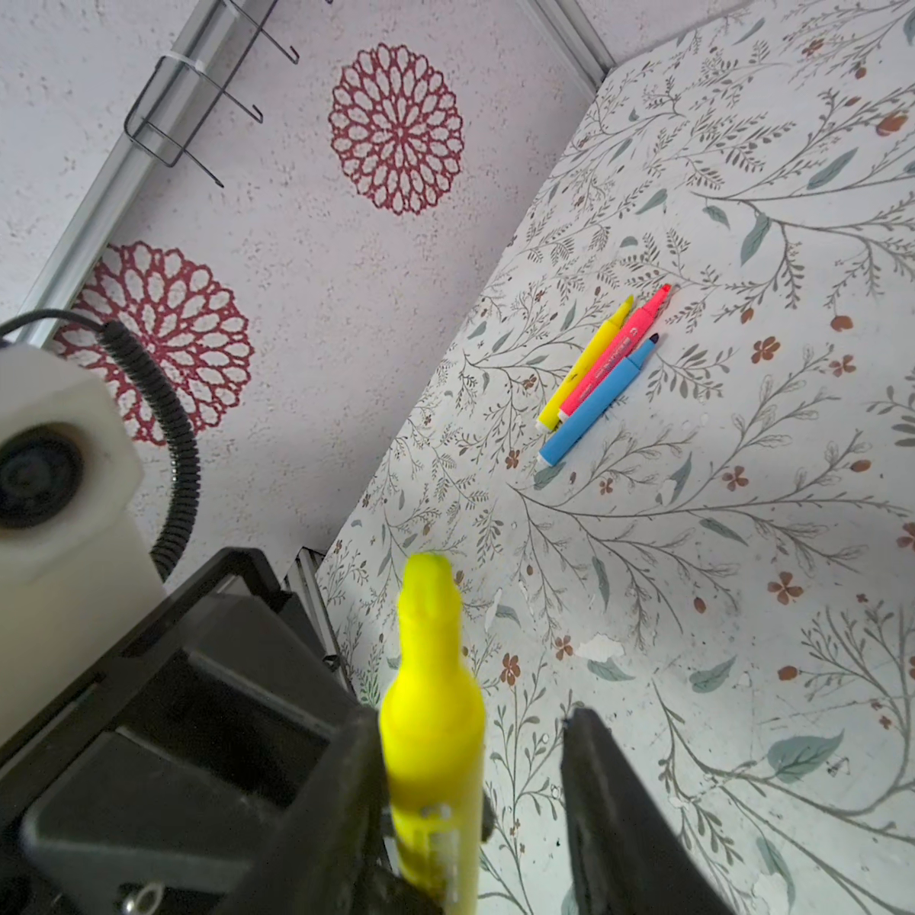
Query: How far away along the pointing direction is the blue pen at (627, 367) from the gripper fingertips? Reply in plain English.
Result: In the pointing direction, the distance still to close between the jaws and the blue pen at (627, 367) is 11.5 inches.
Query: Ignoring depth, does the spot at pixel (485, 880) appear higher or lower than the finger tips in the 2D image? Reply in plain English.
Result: The spot at pixel (485, 880) is lower in the 2D image.
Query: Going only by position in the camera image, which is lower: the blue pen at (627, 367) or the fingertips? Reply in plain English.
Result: The fingertips are lower in the camera image.
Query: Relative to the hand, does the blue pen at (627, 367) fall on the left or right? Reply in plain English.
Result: To reach the blue pen at (627, 367), the hand has to go right.
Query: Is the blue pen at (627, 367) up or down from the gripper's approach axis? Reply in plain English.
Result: For pointing at the blue pen at (627, 367), the required vertical shift in the end effector's frame is down.
